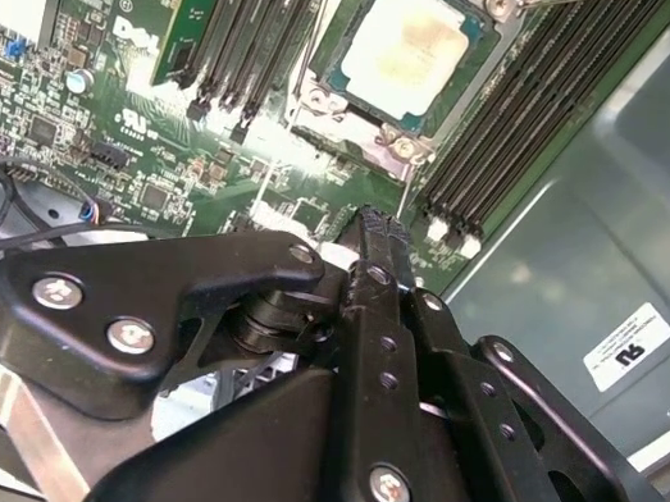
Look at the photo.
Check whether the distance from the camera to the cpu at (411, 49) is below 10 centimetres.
no
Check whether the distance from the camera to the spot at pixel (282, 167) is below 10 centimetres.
no
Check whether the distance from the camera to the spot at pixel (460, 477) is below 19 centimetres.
yes
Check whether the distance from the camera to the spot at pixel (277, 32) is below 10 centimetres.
no
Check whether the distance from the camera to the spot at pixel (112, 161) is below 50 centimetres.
yes
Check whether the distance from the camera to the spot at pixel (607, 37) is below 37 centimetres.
yes
